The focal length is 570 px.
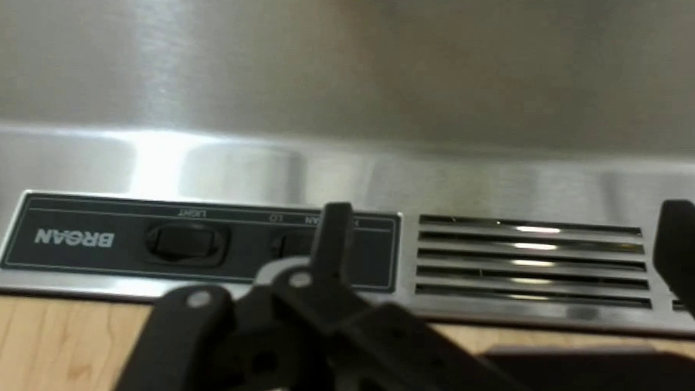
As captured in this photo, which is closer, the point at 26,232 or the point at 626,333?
the point at 626,333

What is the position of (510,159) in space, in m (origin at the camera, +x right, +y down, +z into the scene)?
(0.063, -0.014, 0.214)

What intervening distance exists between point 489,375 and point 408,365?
0.012 meters

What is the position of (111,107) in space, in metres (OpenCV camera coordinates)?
(-0.090, -0.034, 0.226)

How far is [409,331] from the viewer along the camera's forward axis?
0.302 feet

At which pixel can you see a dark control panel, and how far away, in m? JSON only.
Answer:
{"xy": [130, 249], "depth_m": 0.216}

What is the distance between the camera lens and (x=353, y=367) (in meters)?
0.094

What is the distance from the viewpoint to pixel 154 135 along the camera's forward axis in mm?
232

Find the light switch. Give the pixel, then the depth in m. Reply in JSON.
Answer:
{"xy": [184, 243], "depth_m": 0.214}

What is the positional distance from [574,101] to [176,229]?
15.2 cm

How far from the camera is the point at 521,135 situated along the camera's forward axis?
0.681 feet

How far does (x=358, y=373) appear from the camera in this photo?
0.093 m

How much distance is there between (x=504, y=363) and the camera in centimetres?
8.9

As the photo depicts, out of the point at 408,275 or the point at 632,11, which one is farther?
the point at 408,275

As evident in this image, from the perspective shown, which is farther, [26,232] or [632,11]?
[26,232]

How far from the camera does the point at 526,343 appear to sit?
0.625 ft

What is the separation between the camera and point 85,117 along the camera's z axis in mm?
232

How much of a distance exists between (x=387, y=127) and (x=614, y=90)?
3.23 inches
